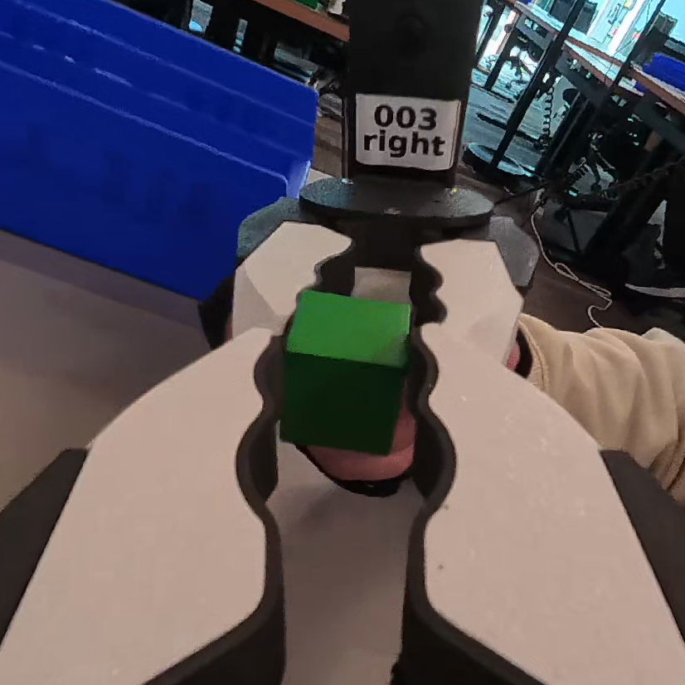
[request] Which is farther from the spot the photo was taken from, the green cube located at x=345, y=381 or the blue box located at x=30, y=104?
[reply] The blue box.
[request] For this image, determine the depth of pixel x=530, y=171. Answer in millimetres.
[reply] 4051 millimetres.
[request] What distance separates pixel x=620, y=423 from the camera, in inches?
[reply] 15.8 inches.
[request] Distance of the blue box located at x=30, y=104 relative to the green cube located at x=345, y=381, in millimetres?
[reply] 308 millimetres.
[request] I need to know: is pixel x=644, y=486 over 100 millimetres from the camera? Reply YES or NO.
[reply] NO.
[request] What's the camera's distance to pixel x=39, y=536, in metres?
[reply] 0.079 metres.
